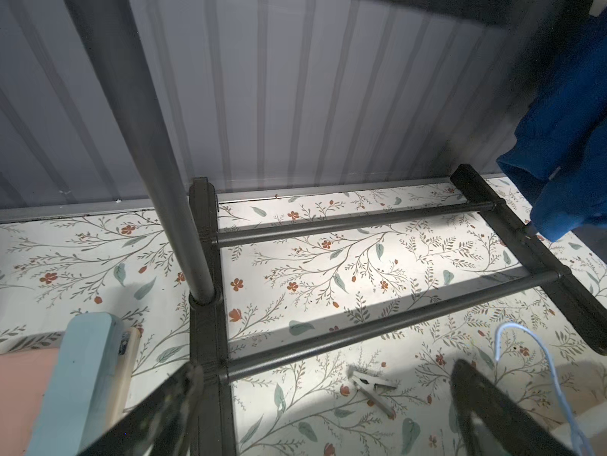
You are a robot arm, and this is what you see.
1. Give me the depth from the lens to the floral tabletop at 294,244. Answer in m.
0.405 metres.
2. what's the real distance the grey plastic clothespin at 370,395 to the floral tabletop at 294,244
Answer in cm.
21.4 centimetres.
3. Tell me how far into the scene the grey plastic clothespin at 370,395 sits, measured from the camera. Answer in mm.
288 millimetres.
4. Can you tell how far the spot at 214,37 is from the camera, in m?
0.308 metres.
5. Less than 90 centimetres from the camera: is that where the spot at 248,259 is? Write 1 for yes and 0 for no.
1
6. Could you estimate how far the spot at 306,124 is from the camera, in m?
0.420 metres.
